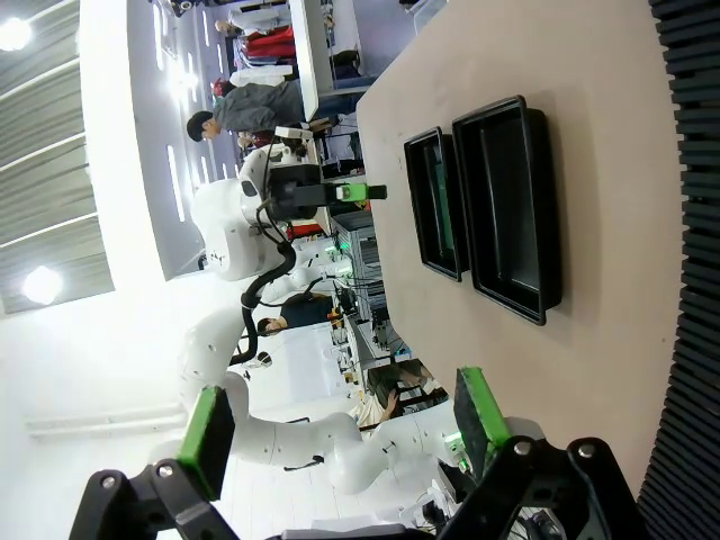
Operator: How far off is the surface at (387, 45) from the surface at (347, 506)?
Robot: 3.65 m.
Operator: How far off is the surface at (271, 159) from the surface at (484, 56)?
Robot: 0.38 m.
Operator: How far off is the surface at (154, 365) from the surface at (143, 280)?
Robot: 1.04 m.
